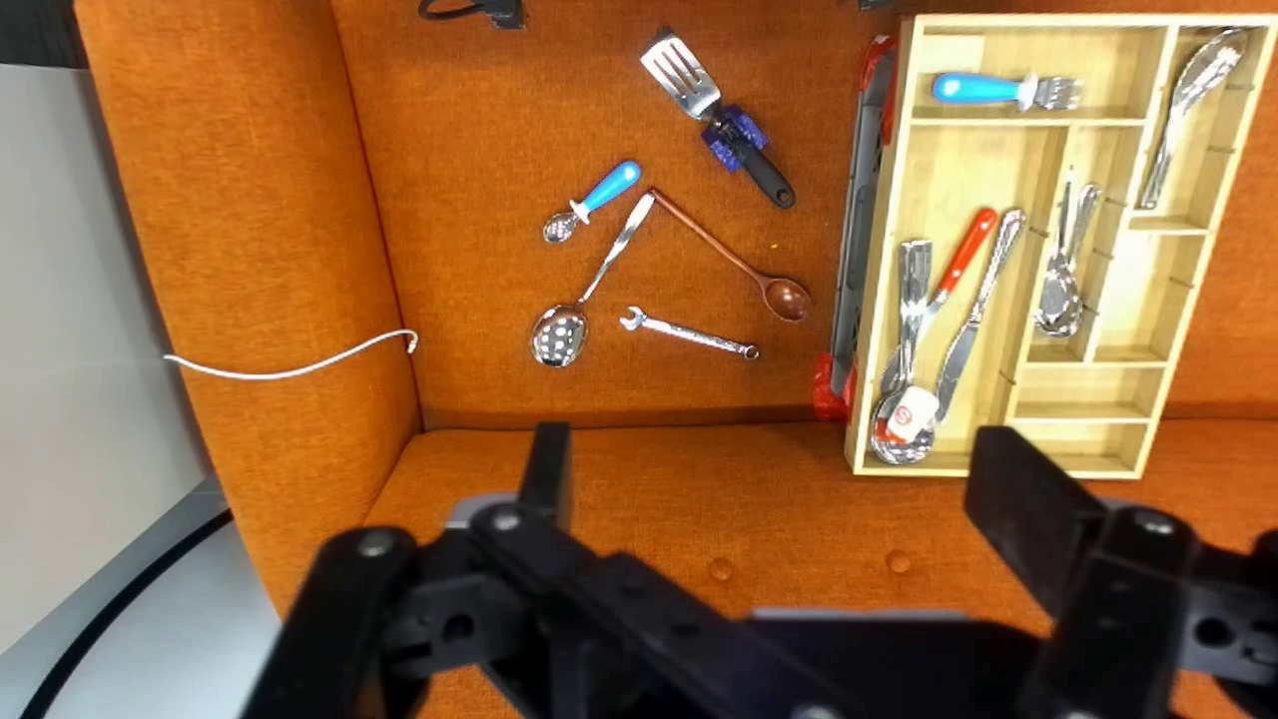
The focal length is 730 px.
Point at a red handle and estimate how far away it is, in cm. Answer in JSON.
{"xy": [982, 223], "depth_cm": 62.8}
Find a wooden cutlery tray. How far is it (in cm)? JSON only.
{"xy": [973, 156], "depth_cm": 61.9}
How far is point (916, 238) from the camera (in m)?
0.647
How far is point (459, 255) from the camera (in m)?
0.803
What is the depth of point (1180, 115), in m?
0.581
